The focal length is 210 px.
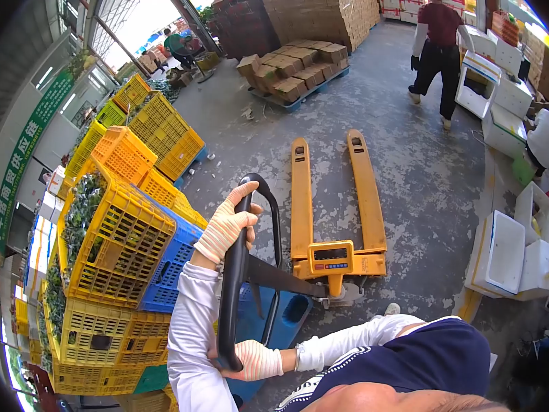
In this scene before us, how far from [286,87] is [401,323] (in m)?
2.440

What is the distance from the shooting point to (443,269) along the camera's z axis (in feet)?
3.616

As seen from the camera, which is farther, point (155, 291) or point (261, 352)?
point (155, 291)

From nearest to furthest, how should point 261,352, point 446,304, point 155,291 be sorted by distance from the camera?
1. point 261,352
2. point 155,291
3. point 446,304

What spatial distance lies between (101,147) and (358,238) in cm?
188.0

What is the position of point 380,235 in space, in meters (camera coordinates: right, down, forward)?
(0.727, 0.199, 1.314)

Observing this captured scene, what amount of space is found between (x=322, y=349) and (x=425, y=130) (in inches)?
84.34

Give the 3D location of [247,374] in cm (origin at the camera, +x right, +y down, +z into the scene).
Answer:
(-5.0, 29.6, 28.3)

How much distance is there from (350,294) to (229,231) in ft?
3.353

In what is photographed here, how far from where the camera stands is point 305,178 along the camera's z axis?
1.694 m

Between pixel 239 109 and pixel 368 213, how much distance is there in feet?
7.399

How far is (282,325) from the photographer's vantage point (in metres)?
1.220

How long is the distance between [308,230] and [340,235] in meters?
0.241

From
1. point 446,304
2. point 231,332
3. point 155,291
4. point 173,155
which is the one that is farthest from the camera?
point 173,155

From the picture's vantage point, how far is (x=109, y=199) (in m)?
0.445

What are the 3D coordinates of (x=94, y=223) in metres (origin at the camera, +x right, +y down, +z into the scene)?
(-0.498, 0.045, 0.424)

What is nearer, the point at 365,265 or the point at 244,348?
the point at 244,348

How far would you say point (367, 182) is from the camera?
1509 mm

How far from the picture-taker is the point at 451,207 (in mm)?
1240

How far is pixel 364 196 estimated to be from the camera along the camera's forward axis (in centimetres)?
146.6

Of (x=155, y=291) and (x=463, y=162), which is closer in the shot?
(x=155, y=291)

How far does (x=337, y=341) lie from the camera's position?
0.338 meters

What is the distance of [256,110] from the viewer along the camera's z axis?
2.548 m
